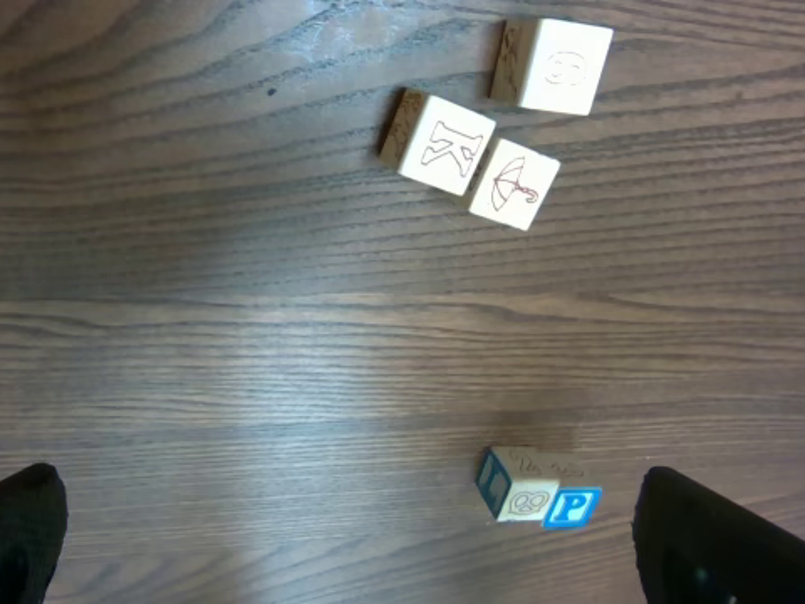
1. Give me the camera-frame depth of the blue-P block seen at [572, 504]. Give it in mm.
~306 millimetres
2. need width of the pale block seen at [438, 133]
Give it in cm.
~3.6 centimetres
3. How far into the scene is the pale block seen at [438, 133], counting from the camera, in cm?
~19.8 centimetres
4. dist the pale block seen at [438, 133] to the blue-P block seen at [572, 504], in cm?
~22.7 centimetres
